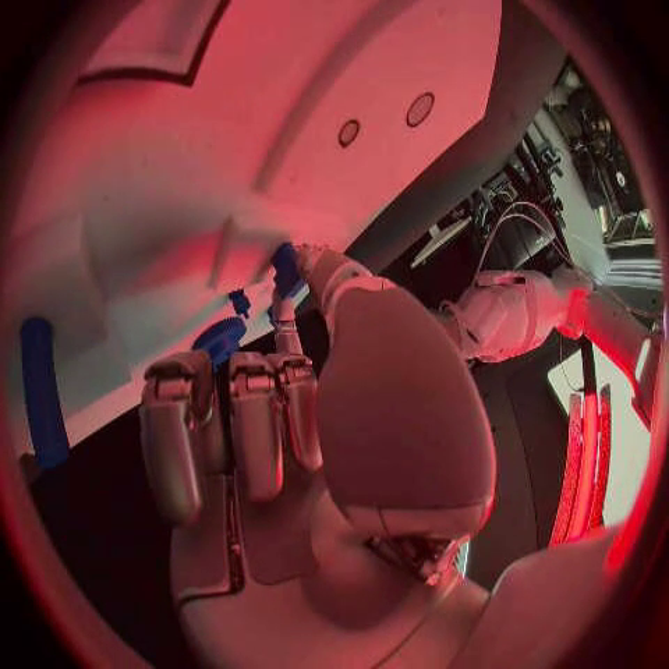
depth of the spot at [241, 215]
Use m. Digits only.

0.079

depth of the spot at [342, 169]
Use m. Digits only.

0.091

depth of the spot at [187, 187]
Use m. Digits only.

0.049

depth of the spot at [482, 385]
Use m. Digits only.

2.017

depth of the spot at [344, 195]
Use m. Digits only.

0.117

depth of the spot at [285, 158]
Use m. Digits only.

0.066

